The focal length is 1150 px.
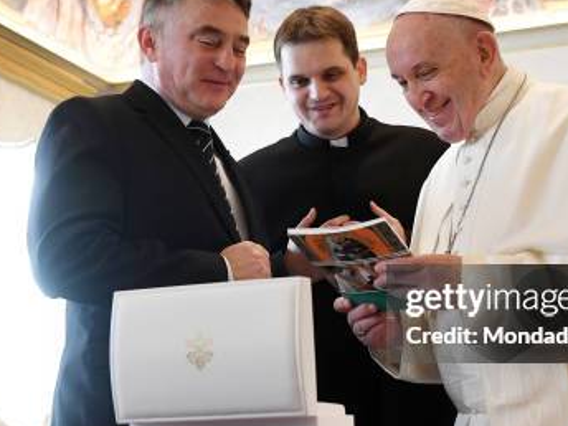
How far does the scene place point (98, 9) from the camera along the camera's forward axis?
1168cm

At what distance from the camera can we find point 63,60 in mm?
10820

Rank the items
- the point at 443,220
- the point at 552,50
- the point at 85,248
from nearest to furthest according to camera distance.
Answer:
the point at 85,248
the point at 443,220
the point at 552,50

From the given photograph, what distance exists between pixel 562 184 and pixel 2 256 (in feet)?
24.7

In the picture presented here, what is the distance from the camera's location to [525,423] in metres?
2.82

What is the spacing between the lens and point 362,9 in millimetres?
10823

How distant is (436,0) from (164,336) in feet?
6.39

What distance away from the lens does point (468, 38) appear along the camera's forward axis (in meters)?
3.33

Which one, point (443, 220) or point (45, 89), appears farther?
point (45, 89)

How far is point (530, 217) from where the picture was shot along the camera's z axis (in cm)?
314

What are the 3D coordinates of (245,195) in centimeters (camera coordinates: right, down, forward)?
(-11, -5, 325)

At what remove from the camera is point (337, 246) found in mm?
2848

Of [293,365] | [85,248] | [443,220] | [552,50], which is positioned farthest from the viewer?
[552,50]

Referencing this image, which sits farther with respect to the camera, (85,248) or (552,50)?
(552,50)

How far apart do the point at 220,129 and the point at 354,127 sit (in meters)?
7.07

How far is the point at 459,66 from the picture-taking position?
331 centimetres

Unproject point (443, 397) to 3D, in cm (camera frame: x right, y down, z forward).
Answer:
(51, 58, 364)

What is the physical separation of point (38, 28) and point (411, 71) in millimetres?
7992

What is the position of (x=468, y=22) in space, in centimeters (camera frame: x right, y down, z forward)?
(54, -56, 333)

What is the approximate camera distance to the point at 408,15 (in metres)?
3.37

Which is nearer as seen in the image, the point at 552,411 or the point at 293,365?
the point at 293,365

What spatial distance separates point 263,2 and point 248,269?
29.2 ft

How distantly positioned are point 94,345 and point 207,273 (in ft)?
1.06
